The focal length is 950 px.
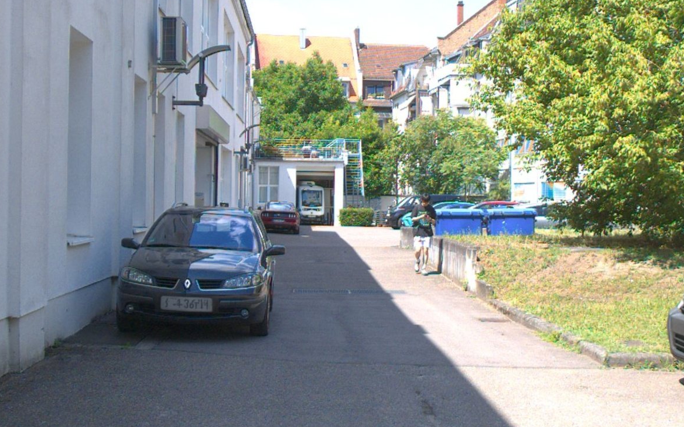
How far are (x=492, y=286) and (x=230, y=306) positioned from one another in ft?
22.3

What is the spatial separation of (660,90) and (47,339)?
11.6m

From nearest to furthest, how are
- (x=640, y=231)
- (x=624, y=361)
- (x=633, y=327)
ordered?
1. (x=624, y=361)
2. (x=633, y=327)
3. (x=640, y=231)

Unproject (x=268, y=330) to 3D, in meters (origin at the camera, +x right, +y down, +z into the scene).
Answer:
(-0.86, 1.30, 11.01)

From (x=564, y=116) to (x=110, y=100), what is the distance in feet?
28.7

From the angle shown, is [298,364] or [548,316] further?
[548,316]

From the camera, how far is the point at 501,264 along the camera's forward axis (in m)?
17.1

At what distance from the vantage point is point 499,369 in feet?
30.7

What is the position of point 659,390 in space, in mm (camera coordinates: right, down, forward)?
(2798, 1487, 8437)

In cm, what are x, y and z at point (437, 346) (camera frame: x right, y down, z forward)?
(108, 143, 1072)

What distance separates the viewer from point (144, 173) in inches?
600

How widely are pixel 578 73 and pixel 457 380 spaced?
10.2 m

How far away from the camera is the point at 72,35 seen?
33.9 feet

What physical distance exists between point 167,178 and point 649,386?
35.5 ft

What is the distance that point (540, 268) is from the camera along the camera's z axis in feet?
54.1

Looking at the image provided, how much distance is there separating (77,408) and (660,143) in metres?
10.7

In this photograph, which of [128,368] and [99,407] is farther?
[128,368]

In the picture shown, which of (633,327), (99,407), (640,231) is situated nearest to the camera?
(99,407)

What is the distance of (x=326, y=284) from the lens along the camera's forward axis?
18.9 metres

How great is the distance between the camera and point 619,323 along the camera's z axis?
12.0m

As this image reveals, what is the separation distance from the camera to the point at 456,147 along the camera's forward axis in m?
64.9

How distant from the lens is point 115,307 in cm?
1274

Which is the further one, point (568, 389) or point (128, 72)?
point (128, 72)
